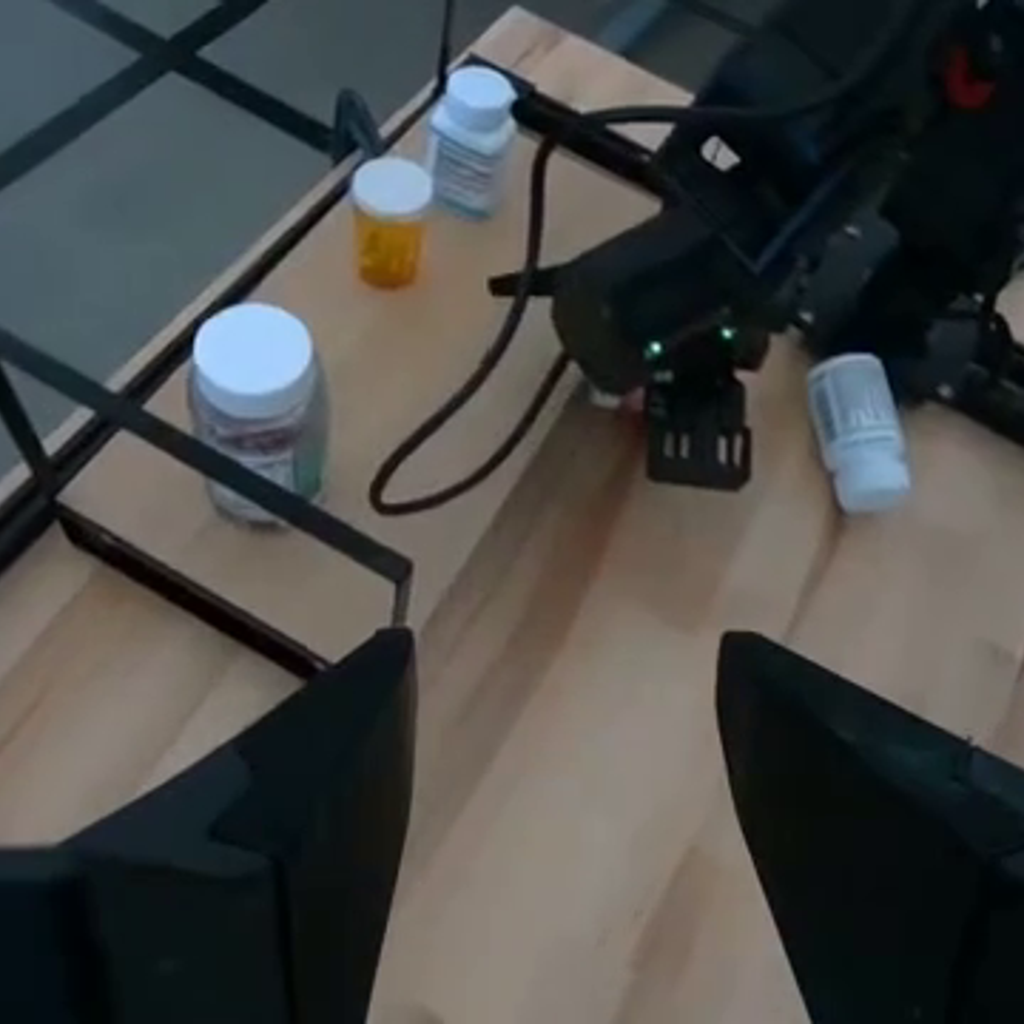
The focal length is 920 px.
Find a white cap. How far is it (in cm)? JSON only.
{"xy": [251, 342], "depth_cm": 39.5}
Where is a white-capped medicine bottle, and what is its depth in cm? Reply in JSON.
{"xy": [473, 118], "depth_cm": 55.0}
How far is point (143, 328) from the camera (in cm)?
160.6
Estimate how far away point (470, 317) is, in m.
0.568
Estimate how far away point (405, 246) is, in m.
0.538
